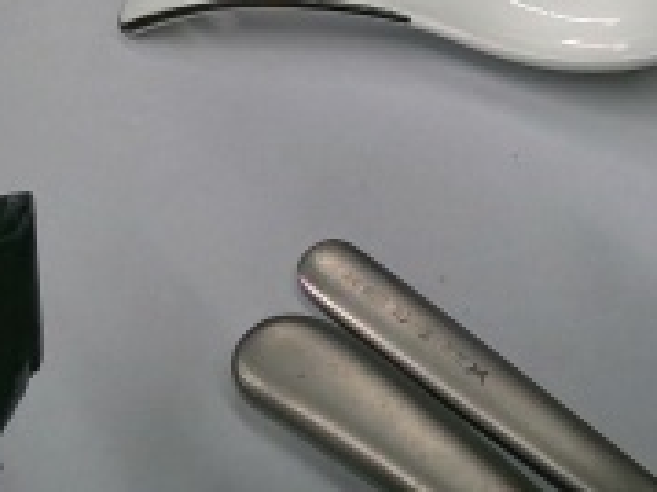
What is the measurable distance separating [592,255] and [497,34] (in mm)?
49

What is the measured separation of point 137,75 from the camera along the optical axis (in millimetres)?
172

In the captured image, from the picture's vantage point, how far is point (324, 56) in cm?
17.4

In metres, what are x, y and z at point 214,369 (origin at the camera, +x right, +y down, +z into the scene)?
(-0.019, 0.020, 0.134)

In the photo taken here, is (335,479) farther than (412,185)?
No

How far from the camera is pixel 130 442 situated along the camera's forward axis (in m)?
0.127

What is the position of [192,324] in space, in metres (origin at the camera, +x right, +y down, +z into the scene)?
(-0.024, 0.013, 0.138)

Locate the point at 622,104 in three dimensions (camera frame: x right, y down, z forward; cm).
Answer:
(5.9, -2.9, 16.3)

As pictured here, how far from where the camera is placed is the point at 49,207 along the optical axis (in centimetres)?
15.3

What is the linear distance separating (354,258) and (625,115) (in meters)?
0.065

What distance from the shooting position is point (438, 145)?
15.8 centimetres

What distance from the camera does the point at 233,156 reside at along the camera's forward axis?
0.521ft

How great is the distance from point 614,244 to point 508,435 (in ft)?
0.142

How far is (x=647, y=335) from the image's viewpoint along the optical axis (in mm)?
135

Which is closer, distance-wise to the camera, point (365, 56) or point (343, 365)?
point (343, 365)

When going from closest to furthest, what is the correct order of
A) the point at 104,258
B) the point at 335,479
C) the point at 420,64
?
the point at 335,479 < the point at 104,258 < the point at 420,64

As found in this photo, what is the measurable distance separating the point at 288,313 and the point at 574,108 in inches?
2.93

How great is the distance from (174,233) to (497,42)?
0.246 feet

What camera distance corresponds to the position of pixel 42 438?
12.7 cm

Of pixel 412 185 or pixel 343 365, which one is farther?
pixel 412 185

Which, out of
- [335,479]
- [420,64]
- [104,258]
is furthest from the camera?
[420,64]

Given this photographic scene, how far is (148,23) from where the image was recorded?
175 millimetres

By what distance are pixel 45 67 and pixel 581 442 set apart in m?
0.133
